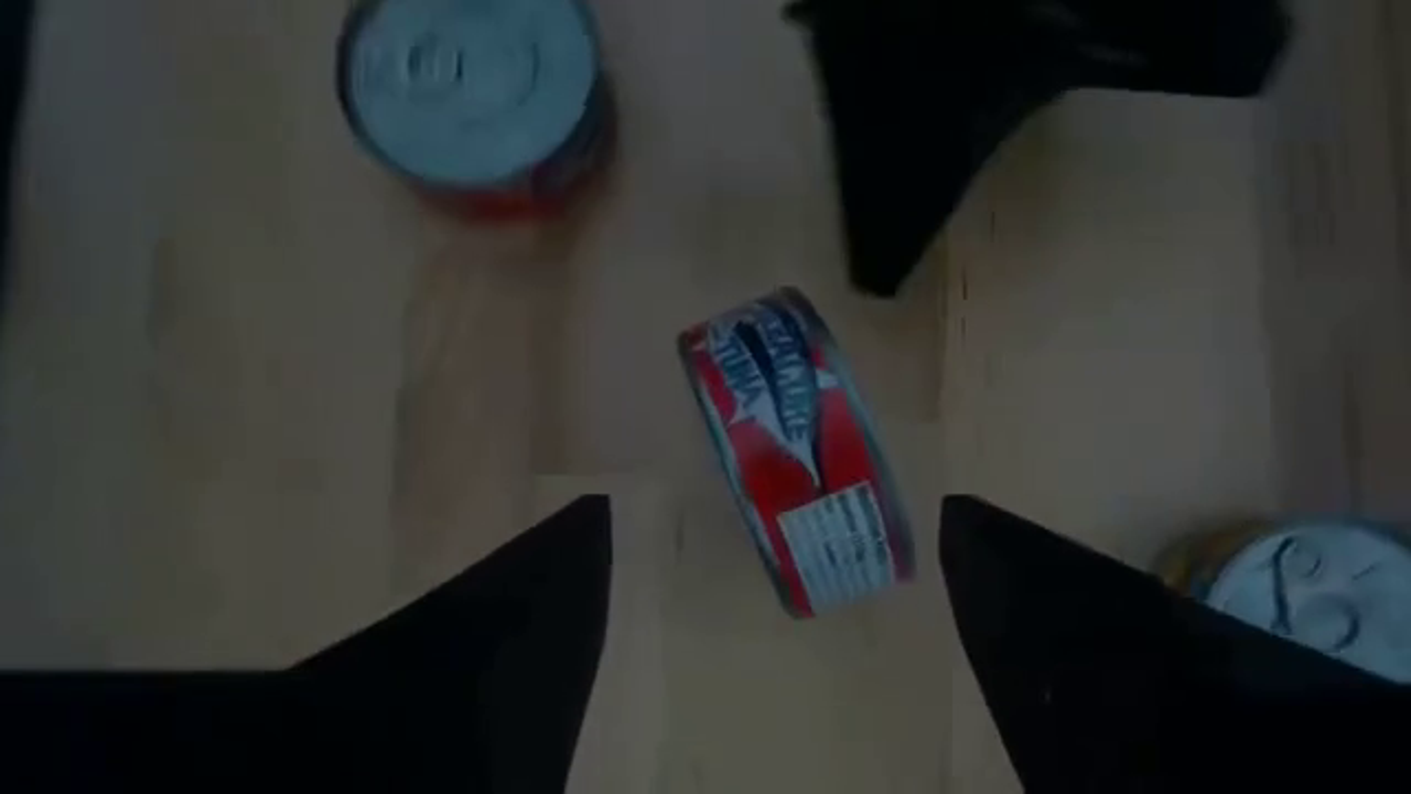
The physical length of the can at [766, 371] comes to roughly 2.8 in.
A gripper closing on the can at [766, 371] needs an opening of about 1.3 in.
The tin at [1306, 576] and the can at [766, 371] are 6.8 in apart.
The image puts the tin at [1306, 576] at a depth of 7.9 in.
